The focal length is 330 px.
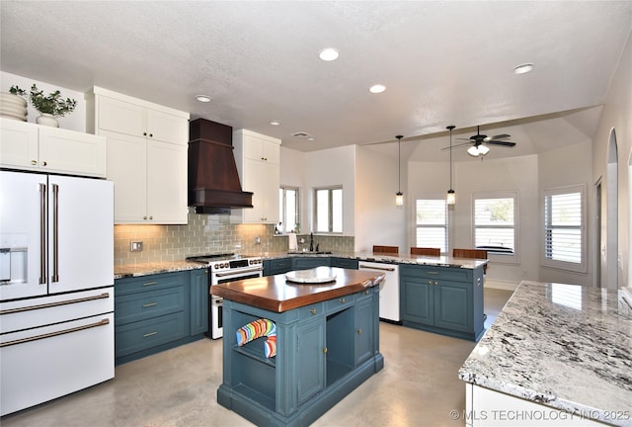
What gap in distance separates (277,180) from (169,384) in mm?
3185

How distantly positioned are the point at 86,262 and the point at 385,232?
194 inches

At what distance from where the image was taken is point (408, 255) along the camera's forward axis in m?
5.12

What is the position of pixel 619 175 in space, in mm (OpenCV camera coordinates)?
(2582, -323, 2838)

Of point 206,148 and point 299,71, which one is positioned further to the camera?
point 206,148

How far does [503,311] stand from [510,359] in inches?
29.3

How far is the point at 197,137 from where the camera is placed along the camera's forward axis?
4.29m

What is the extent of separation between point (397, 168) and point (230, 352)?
5378 millimetres

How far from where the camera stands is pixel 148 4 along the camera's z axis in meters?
2.00

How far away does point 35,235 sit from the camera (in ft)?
8.23

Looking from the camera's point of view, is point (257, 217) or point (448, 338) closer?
point (448, 338)

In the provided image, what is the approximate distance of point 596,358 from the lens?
1224mm

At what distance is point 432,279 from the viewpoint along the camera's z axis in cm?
423

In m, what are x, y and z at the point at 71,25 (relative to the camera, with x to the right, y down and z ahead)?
(-1.62, -1.25, 2.21)

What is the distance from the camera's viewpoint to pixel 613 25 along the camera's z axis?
2.21 metres

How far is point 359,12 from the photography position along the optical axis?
207 centimetres

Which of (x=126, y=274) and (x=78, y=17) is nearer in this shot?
(x=78, y=17)

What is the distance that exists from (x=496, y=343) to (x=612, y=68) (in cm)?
291

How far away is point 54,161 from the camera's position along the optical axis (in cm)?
271

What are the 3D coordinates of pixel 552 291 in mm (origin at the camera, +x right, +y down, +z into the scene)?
(1708, 560, 2410)

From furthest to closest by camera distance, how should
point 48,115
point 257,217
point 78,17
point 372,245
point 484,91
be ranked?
point 372,245 → point 257,217 → point 484,91 → point 48,115 → point 78,17

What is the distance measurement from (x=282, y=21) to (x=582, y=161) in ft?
18.8

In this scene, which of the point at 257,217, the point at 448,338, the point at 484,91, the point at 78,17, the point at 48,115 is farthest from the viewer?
the point at 257,217
